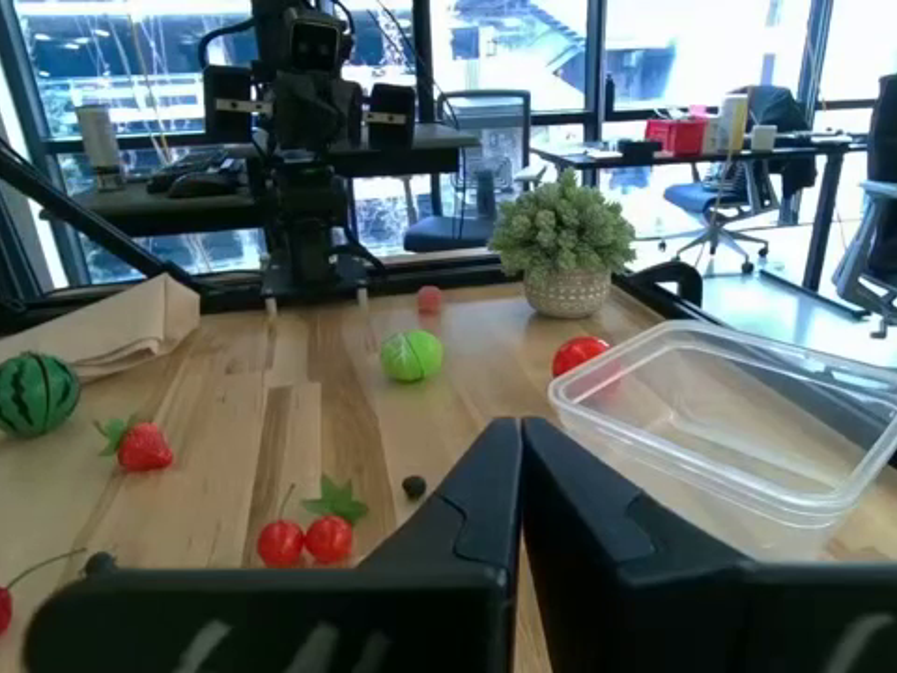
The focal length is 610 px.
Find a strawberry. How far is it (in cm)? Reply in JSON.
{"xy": [139, 445], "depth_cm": 40.9}
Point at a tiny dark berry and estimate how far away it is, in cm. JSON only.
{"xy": [412, 485], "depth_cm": 38.4}
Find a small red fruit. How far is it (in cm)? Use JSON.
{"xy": [329, 533], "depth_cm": 32.2}
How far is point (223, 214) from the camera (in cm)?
108.6
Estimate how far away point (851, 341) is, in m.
2.71
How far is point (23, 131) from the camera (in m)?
3.12
